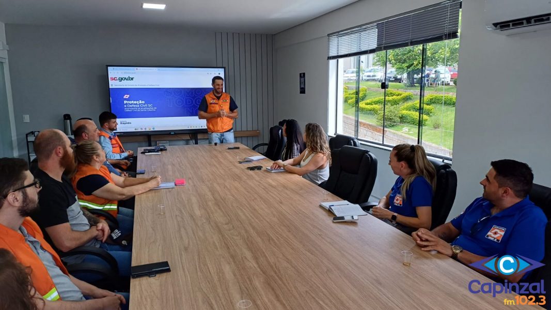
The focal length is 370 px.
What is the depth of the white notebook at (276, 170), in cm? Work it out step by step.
Edge pixels: (266, 169), (284, 170)
Actual size ≈ 19.6 cm
Size in the image = √((284 - 266)² + (170 - 169)²) = 18 px
Distance from the camera = focal length × actual size / size in the image = 370 × 19.6 / 18 = 402.9 cm
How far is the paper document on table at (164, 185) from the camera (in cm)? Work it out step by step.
Edge pixels: (154, 188), (175, 186)
Actual size ≈ 18.8 cm
Size in the image = √((175 - 154)² + (188 - 186)²) = 21 px
Distance from the camera = focal length × actual size / size in the image = 370 × 18.8 / 21 = 331.2 cm
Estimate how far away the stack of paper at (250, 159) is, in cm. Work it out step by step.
Edge pixels: (238, 162), (265, 156)
Actual size ≈ 33.2 cm
Size in the image = √((265 - 238)² + (162 - 156)²) = 28 px
Distance from the camera = focal length × actual size / size in the image = 370 × 33.2 / 28 = 438.7 cm
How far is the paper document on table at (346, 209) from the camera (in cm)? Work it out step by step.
Edge pixels: (319, 204), (367, 213)
Actual size ≈ 32.5 cm
Size in the image = √((367 - 319)² + (213 - 204)²) = 49 px
Distance from the camera = focal length × actual size / size in the image = 370 × 32.5 / 49 = 245.4 cm
